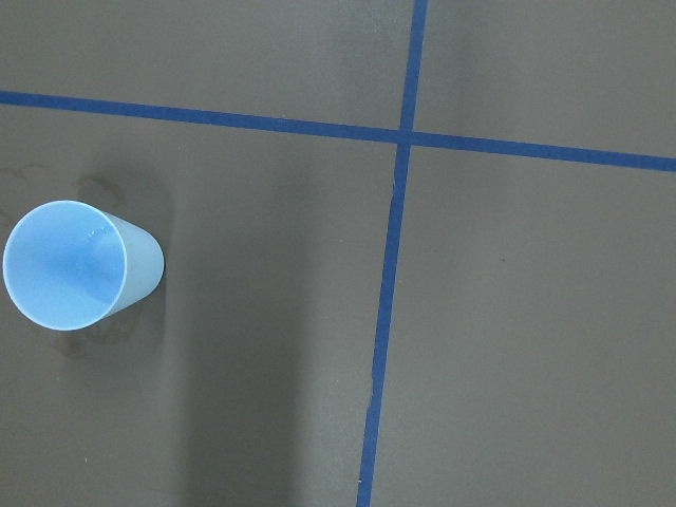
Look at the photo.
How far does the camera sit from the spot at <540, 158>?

14.3 inches, roughly.

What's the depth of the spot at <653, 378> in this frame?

14.1 inches, roughly.

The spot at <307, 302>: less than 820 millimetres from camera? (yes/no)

Yes.

